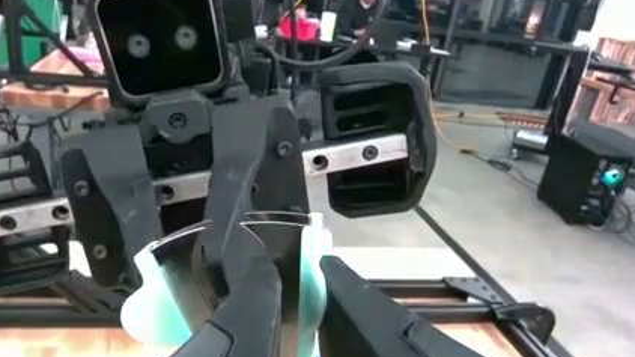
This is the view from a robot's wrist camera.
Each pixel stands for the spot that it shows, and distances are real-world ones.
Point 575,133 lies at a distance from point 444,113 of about 188 centimeters.
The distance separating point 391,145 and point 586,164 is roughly 354 centimeters.
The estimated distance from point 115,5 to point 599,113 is 422 centimeters.
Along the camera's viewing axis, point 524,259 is 274 centimeters out.
